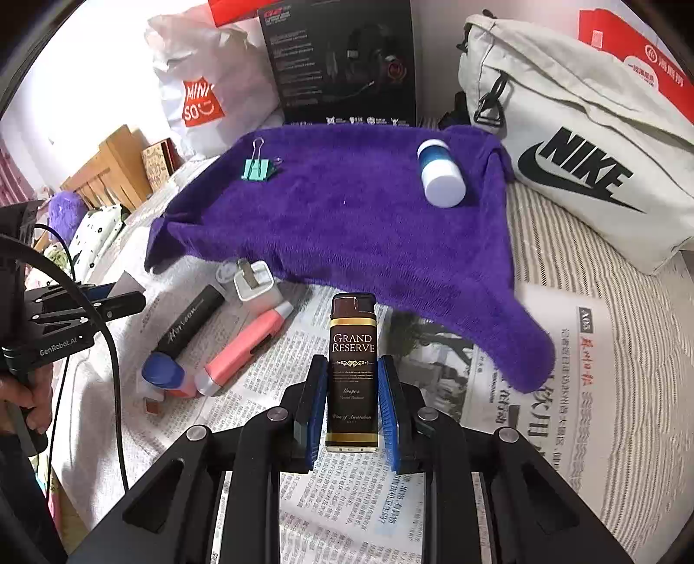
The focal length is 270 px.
Please tell me the depth of the surface at (495, 284) as seen from the camera. Measure in millimetres.
approx. 130 millimeters
farther from camera: the surface at (148, 223) or the purple towel at (348, 218)?
the surface at (148, 223)
Which of the two, the dark lighter at (351, 373) or the surface at (139, 249), is further from the camera?
the surface at (139, 249)
what is distance of the newspaper at (355, 500) to the camera
Measure in millimetres.
approx. 110 millimeters
Determine whether the surface at (318, 469) or the surface at (470, 86) is closer to the camera.
the surface at (318, 469)
dist the newspaper at (355, 500) to the surface at (148, 223)? Measure in millimetres.
approx. 425 millimeters
The purple towel at (348, 218) and the dark lighter at (351, 373): distance? Measure in millimetres.
approx. 149 millimeters
Would the surface at (473, 424) be more than 300 millimeters from the camera in this shot?
nope
